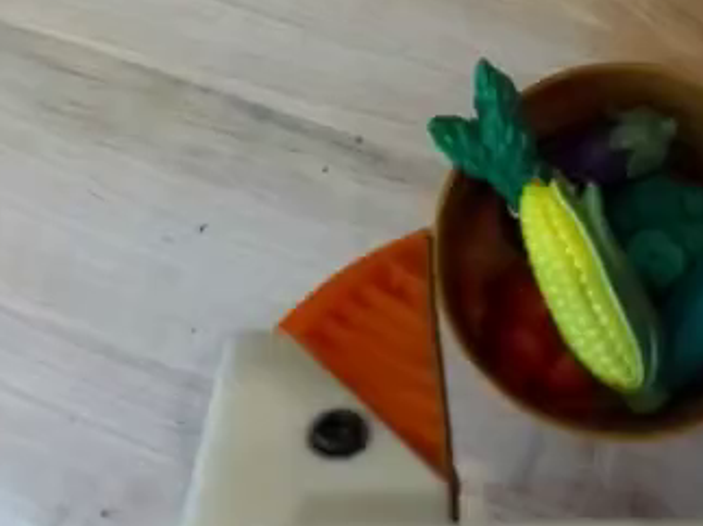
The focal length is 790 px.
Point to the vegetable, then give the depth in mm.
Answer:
(584, 281), 279 mm

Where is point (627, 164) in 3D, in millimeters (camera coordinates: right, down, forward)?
(114, -41, 316)

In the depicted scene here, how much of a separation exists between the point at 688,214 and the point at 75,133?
12.51 inches

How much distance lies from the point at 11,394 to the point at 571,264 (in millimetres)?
286

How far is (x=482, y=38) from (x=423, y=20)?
3.4 centimetres

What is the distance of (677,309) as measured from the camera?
0.304 meters

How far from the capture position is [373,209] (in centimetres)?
40.8

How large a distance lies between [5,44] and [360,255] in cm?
23.6

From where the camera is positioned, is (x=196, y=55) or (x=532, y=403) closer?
(x=532, y=403)

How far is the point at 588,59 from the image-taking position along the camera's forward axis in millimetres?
409

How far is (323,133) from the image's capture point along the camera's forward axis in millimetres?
422

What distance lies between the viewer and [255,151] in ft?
1.397

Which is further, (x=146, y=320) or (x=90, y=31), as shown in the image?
(x=90, y=31)

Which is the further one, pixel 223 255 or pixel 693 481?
pixel 223 255

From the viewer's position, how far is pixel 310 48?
436mm

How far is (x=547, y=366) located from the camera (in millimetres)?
306

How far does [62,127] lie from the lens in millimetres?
446

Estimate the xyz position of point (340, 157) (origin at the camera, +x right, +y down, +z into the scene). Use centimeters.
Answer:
(-0.5, -5.5, 41.8)

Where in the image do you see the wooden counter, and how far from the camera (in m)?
[85,142], 0.442 m
